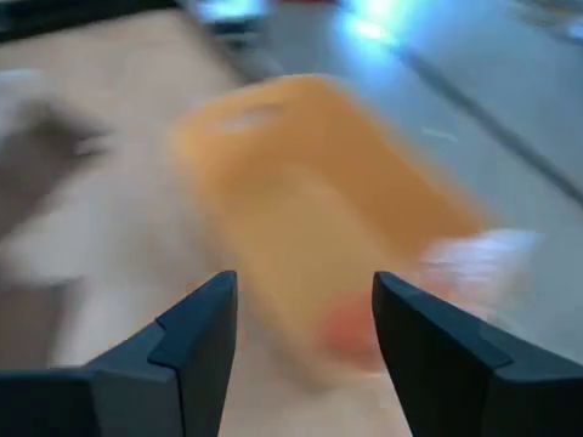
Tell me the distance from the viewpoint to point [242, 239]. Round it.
Roughly 0.42 metres from the viewpoint.
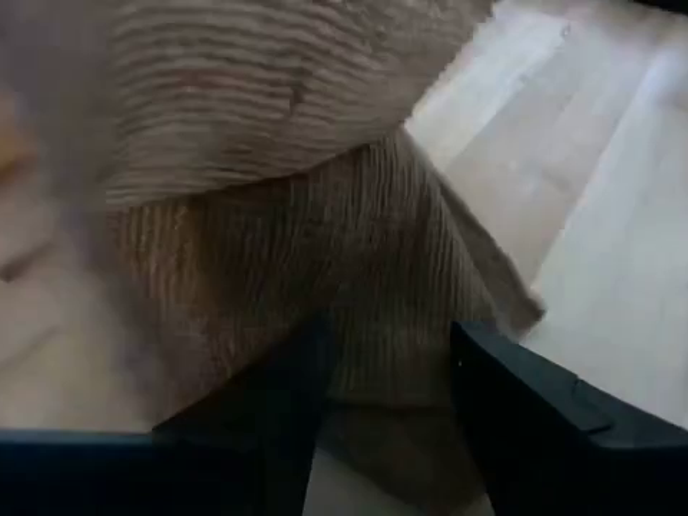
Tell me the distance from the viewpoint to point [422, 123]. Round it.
Roughly 0.16 metres from the viewpoint.
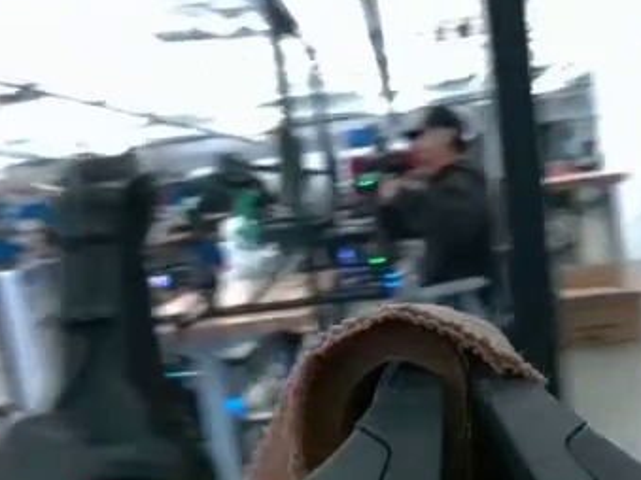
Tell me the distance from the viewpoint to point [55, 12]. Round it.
Roughly 4.45 metres from the viewpoint.
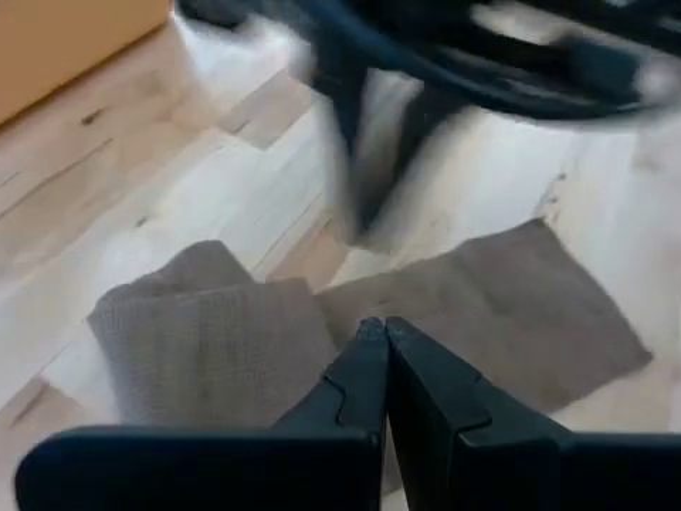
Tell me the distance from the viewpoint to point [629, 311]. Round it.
Roughly 0.26 metres from the viewpoint.
